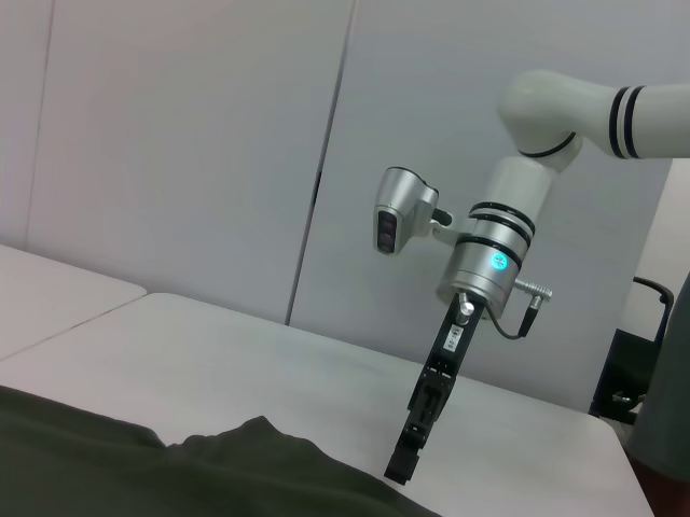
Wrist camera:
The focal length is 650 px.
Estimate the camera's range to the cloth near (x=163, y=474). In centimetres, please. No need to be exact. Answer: It's 45 cm away.
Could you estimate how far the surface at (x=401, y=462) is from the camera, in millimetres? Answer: Roughly 492 mm.
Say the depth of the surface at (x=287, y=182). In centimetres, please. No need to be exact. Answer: 80 cm.
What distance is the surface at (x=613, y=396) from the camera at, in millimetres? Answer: It's 2057 mm away.
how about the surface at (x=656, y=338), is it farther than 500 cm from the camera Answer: nope
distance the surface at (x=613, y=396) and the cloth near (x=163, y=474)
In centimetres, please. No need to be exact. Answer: About 190 cm apart.
